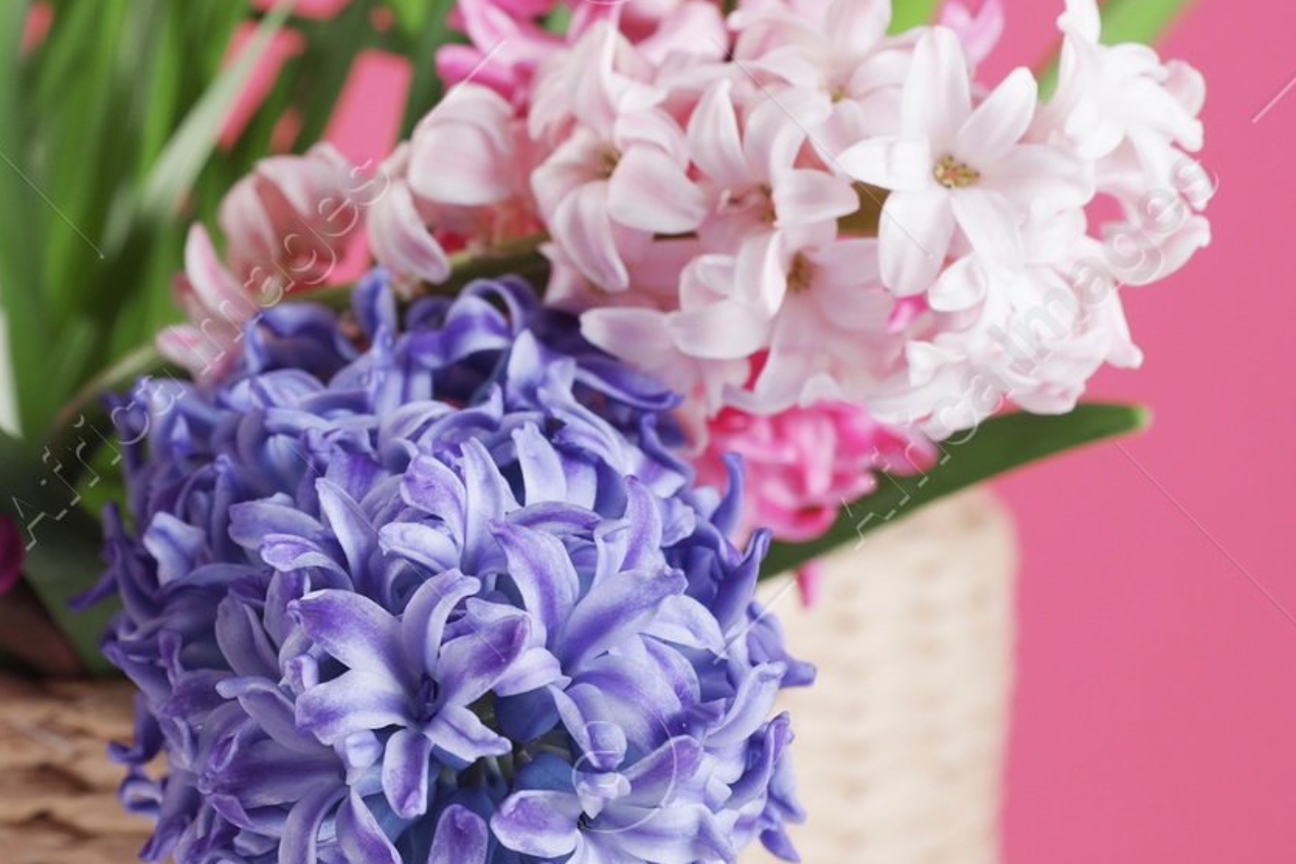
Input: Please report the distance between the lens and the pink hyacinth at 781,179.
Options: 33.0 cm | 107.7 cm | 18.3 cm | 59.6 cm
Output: 59.6 cm
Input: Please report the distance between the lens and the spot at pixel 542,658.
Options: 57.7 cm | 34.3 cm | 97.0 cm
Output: 57.7 cm
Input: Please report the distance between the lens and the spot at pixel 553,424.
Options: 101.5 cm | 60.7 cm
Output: 60.7 cm
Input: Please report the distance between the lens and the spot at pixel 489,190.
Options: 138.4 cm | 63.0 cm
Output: 63.0 cm
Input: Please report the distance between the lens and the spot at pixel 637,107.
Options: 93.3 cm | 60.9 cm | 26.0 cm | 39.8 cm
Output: 60.9 cm
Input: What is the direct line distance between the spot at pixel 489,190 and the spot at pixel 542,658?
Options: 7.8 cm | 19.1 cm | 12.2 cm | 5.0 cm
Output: 7.8 cm
